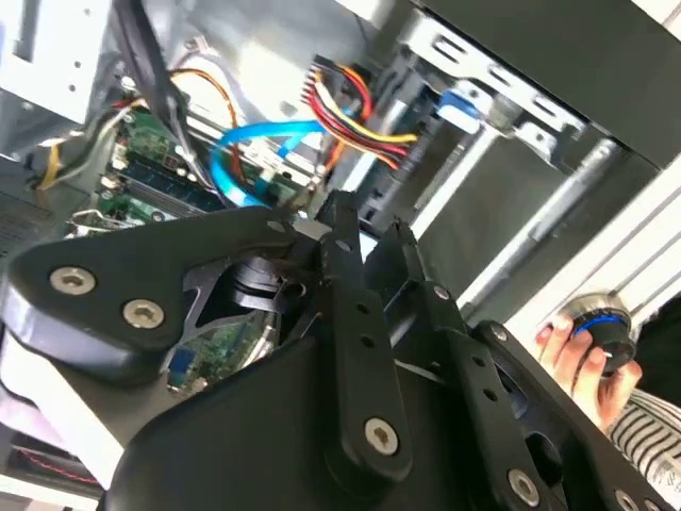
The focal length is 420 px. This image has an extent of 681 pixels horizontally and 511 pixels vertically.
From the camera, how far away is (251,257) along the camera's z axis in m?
0.106

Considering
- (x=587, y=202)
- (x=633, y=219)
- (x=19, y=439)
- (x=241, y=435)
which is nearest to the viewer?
(x=241, y=435)

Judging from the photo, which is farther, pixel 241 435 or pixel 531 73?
pixel 531 73

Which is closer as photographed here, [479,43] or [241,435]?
[241,435]

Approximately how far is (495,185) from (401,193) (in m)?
0.103

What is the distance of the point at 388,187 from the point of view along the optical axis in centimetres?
20.0

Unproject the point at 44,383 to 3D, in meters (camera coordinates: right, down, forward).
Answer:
(-0.046, 0.020, 0.065)

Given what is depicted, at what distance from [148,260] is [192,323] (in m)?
0.019

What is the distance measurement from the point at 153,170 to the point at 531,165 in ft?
0.890

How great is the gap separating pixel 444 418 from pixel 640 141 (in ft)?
0.493

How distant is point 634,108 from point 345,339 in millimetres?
154

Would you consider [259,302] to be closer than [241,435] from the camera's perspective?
No

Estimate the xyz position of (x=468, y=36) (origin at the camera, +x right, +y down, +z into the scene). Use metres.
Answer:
(0.046, -0.076, 0.147)

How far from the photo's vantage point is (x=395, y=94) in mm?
204

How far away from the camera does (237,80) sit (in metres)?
0.317

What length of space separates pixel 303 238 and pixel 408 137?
8.7 centimetres

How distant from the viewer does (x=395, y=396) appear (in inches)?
2.81

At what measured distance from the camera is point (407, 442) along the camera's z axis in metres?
0.064

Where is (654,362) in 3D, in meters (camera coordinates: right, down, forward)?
(0.525, 0.180, 0.691)

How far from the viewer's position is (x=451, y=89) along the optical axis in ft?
0.558

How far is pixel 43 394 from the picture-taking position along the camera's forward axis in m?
0.066

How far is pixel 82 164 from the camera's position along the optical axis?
330 mm

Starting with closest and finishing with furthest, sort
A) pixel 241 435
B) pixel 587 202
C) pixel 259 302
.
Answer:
1. pixel 241 435
2. pixel 259 302
3. pixel 587 202
